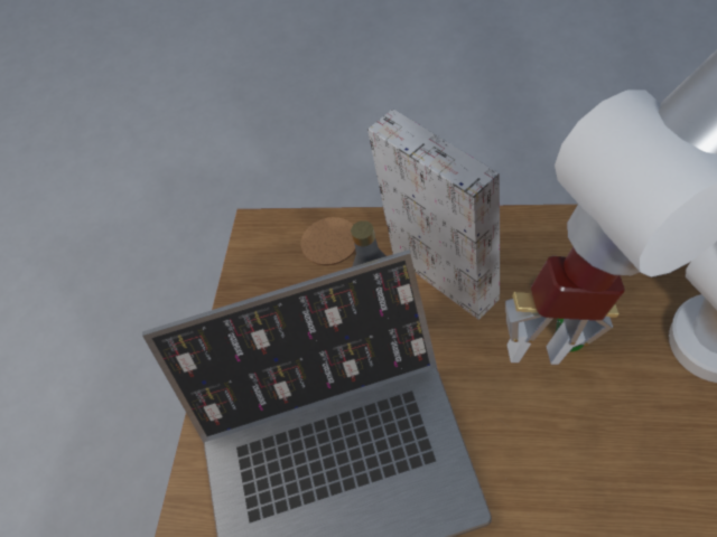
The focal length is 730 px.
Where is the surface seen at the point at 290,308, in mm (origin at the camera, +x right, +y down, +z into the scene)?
(-87, 51, 953)

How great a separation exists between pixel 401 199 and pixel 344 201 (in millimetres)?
1502

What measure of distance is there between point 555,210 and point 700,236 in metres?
0.67

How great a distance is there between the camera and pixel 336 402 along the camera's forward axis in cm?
106.4

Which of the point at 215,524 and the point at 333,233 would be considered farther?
the point at 333,233

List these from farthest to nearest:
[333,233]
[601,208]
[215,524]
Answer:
[333,233] → [215,524] → [601,208]

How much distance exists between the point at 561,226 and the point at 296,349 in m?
0.50

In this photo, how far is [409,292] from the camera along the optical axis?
977 millimetres

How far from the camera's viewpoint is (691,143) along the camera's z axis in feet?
1.71

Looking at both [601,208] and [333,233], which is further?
[333,233]

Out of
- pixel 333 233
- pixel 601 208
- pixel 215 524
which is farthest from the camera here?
pixel 333 233

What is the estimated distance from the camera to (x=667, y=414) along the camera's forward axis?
98.5 centimetres

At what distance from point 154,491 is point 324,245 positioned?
115.0 centimetres

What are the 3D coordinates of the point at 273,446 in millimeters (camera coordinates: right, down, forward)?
(-119, 252, 1040)

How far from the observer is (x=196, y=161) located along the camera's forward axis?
108.25 inches

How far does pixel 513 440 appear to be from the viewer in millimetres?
1001

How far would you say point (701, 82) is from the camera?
0.53 meters

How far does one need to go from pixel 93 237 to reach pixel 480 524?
204.4 centimetres

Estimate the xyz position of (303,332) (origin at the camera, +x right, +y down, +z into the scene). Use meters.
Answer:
(-0.074, 0.086, 0.981)

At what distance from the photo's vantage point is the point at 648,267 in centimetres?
54.6

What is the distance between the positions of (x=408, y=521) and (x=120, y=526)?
131.6cm

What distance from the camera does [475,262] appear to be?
99.0 centimetres
